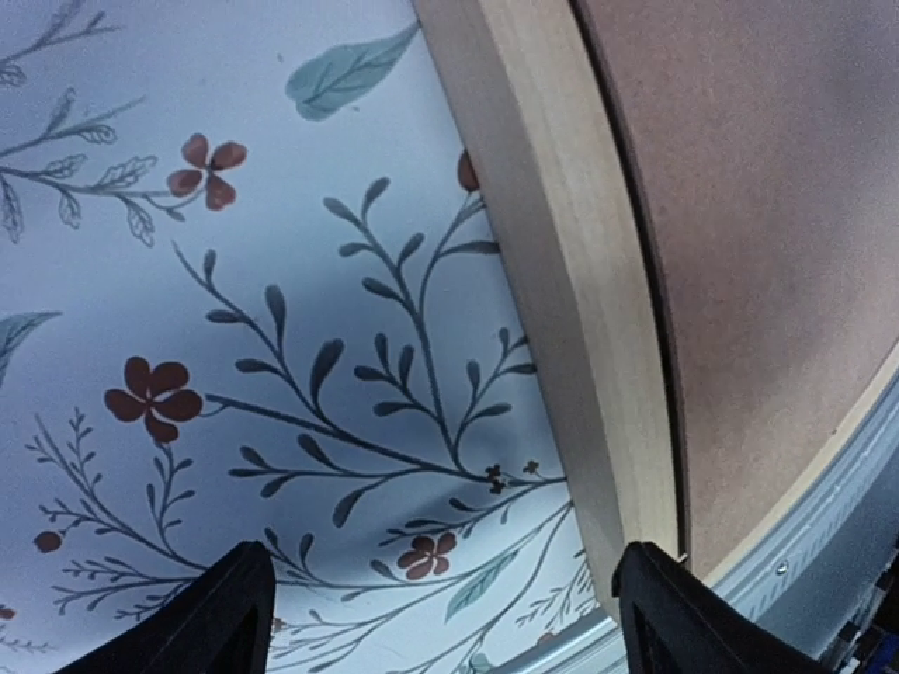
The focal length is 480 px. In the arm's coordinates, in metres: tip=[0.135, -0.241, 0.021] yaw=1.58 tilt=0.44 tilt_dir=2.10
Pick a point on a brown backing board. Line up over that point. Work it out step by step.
Brown backing board: at (756, 108)
Going straight down, the gripper lands at: (417, 523)
Offset right in the picture ≈ 0.079 m
Offset up in the picture ≈ 0.102 m
Picture right, in the arm's axes = (cos(yaw), sin(yaw)) = (cos(1.58), sin(1.58)) = (-0.009, 1.000)
Picture up, in the arm's axes = (-sin(yaw), cos(yaw)) = (-1.000, -0.009)
Move = offset right × picture right + offset up × picture up = 0.079 × (-0.009, 1.000) + 0.102 × (-1.000, -0.009) = (-0.103, 0.078) m
New position = tip + move = (0.135, -0.241) + (-0.103, 0.078) = (0.032, -0.163) m
Length of the move = √((-0.103)² + 0.078²) = 0.129 m
Lined up already (within 0.02 m)? 0.129 ≥ 0.02, so no
